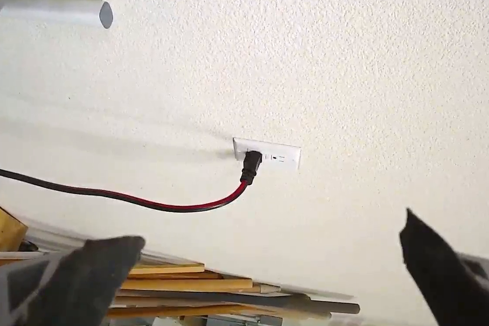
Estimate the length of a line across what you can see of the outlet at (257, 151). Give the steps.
Actual size ≈ 11.6 cm
Opposite edges: (233, 147), (300, 159)
Size in the image = √((300 − 233)² + (159 − 147)²) = 68 px
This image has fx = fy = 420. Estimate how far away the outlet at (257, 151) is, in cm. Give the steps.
Depth = focal length × actual size ÷ size in the image = 420 × 11.6 ÷ 68 = 71.6 cm
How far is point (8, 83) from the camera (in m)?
0.68
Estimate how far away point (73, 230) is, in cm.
133.9
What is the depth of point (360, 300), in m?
1.40
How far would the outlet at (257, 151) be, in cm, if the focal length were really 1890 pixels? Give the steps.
Depth = focal length × actual size ÷ size in the image = 1890 × 11.6 ÷ 68 = 322.4 cm
